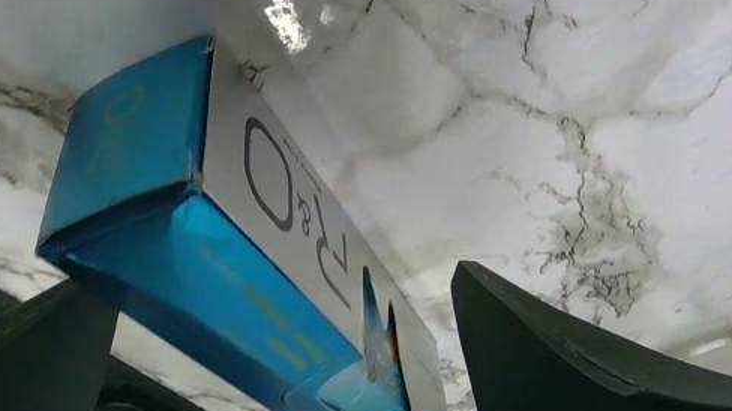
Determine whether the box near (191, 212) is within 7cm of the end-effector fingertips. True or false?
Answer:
True
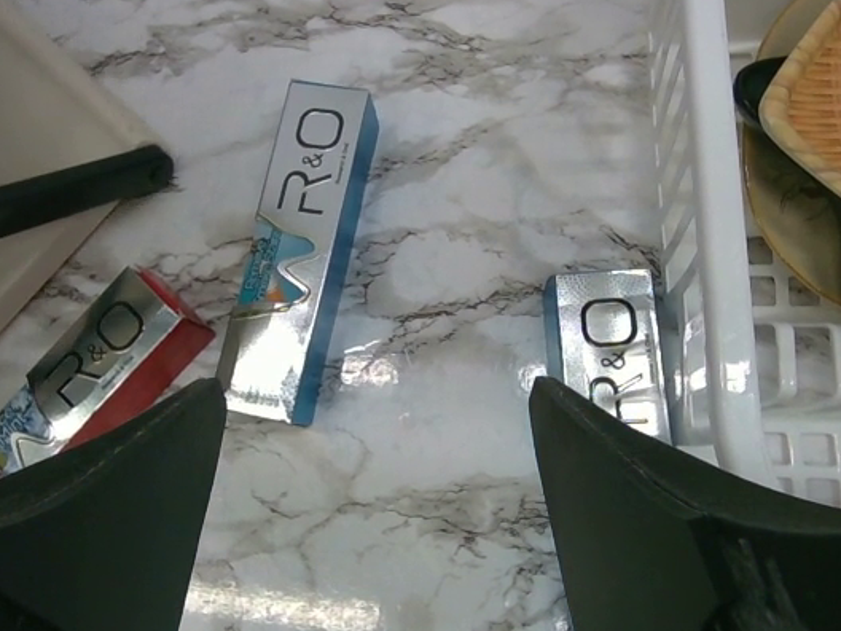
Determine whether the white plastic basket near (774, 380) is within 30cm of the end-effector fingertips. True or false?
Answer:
True
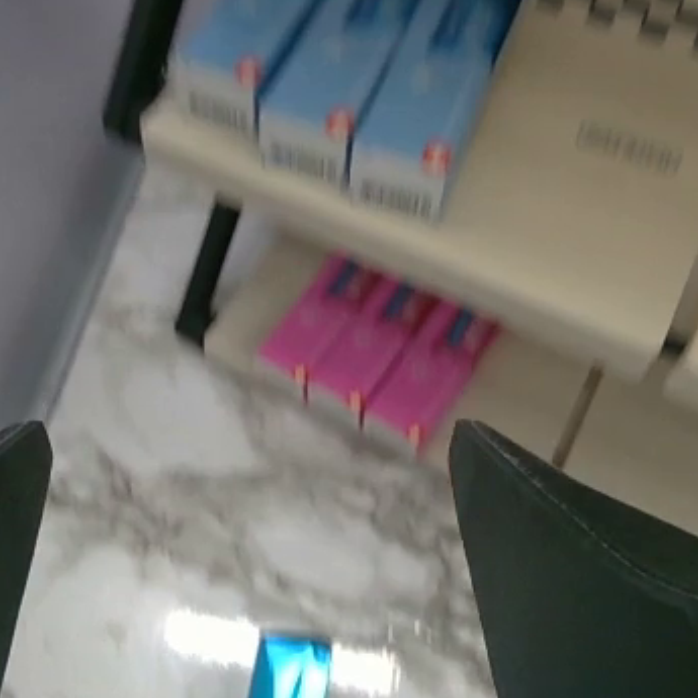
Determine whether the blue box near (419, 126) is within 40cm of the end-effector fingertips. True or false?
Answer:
True
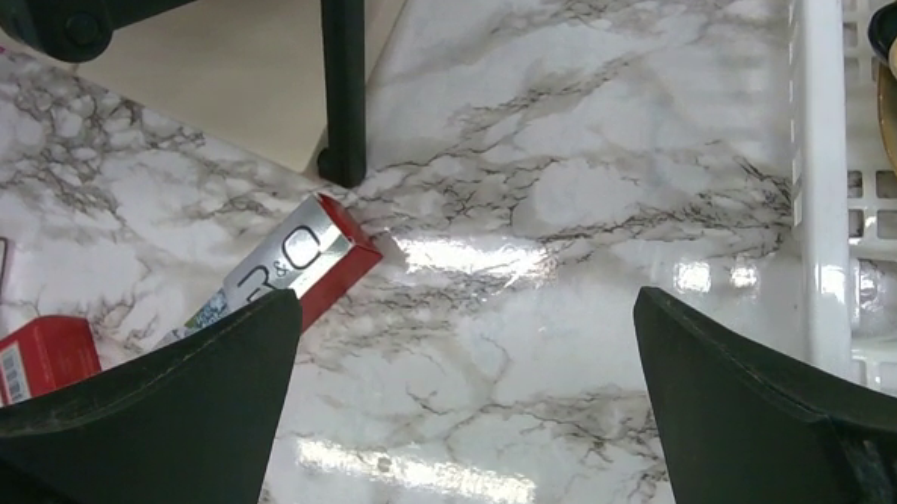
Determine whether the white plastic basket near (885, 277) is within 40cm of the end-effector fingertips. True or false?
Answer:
True
